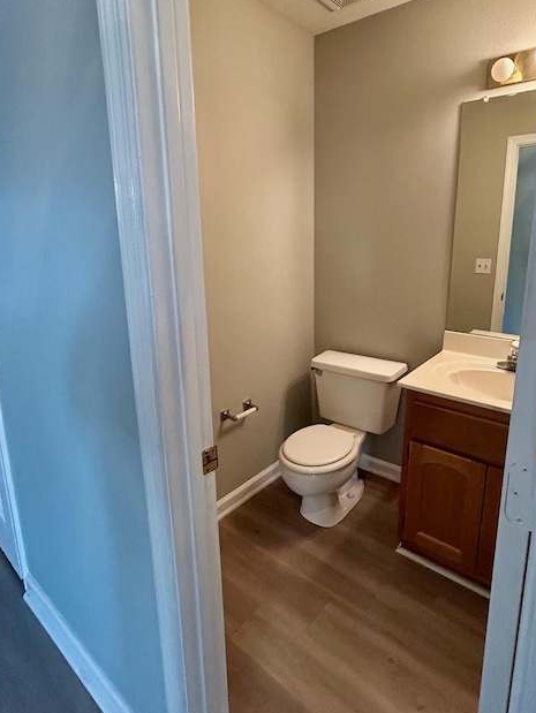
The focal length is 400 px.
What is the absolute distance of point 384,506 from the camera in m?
2.17

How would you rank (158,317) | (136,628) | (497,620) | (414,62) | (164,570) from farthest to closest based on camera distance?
(414,62) → (136,628) → (164,570) → (158,317) → (497,620)

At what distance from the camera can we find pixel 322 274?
2.38 m

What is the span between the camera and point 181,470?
862 mm

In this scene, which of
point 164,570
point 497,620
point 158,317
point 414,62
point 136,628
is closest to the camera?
point 497,620

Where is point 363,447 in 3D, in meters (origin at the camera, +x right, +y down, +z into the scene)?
(0.59, 0.54, 2.46)

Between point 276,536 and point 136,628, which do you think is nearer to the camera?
point 136,628

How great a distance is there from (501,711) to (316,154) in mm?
2317

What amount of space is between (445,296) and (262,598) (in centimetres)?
156

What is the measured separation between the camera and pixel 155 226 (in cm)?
71

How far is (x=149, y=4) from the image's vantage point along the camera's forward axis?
2.03ft

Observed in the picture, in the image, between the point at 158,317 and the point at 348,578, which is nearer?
the point at 158,317

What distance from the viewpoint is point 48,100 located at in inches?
34.2

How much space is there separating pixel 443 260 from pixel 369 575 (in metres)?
1.47

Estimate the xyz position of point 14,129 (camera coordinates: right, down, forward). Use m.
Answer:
(-0.63, -0.58, 1.03)

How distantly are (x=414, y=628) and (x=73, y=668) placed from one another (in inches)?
46.5

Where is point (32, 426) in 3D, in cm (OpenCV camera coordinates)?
(-73, 21, 139)

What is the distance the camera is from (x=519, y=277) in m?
1.66

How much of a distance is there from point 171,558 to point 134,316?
51 cm

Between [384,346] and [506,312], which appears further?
[384,346]

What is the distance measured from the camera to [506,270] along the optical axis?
1.70m

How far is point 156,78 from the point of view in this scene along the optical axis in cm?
65

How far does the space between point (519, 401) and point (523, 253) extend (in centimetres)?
148
